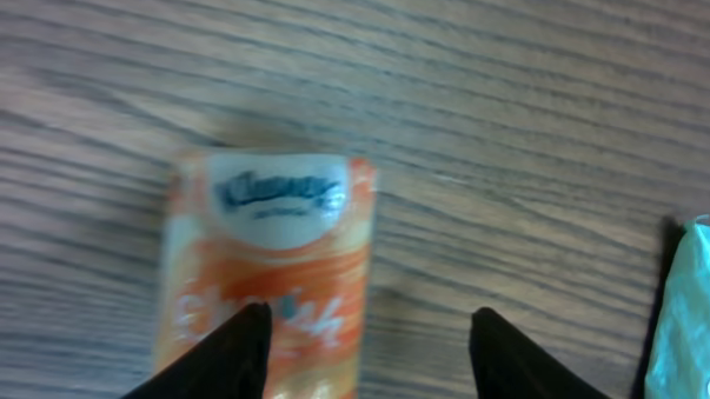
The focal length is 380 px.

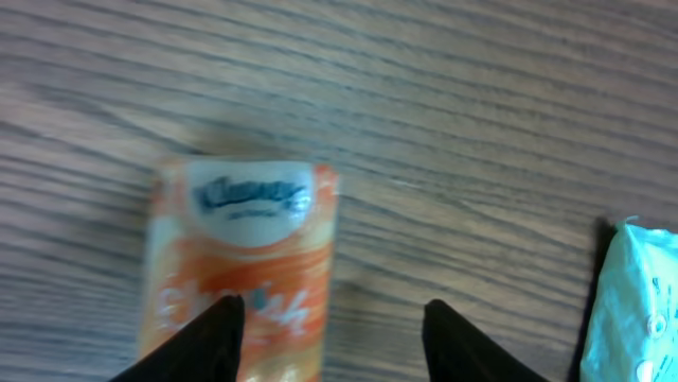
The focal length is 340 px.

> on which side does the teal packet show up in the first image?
right
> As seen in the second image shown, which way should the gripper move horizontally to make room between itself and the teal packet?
left
